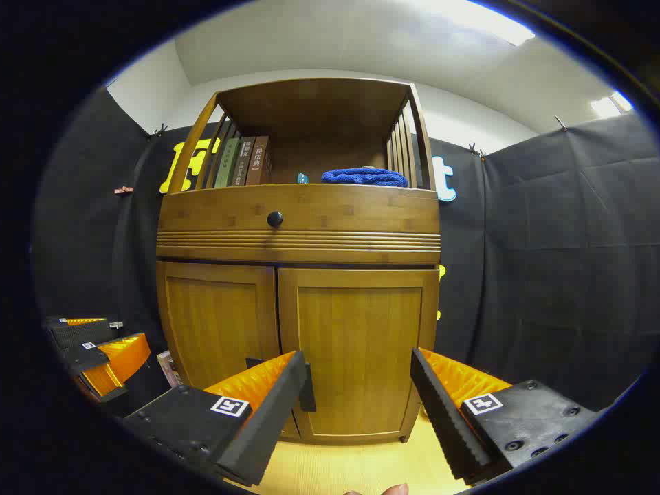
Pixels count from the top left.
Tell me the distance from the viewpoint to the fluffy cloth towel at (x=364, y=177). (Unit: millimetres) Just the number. 464
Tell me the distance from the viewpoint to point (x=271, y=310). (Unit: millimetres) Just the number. 340
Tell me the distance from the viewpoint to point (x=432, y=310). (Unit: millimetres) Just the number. 337
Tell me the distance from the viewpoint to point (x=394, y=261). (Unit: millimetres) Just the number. 352
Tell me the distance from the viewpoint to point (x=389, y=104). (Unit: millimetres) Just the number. 555
